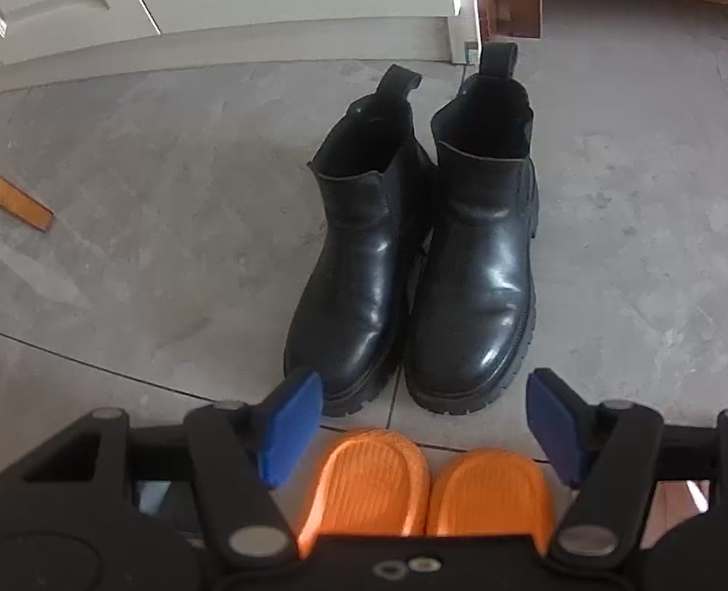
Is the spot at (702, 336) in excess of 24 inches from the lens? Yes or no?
No
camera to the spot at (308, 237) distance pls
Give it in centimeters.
54.8 centimeters
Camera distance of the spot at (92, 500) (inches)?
2.7 inches
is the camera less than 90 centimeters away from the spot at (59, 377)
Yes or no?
Yes
